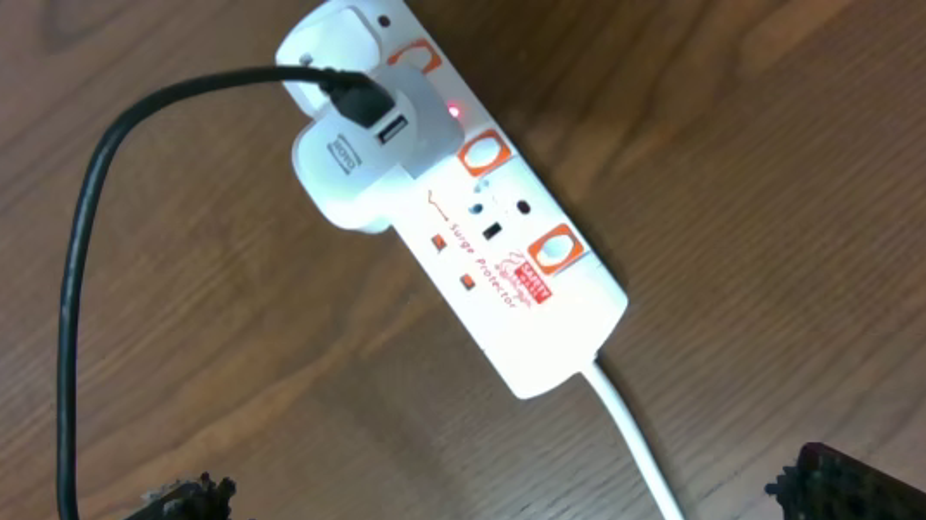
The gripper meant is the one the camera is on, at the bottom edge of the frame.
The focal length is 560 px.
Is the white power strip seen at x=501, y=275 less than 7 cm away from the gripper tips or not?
nope
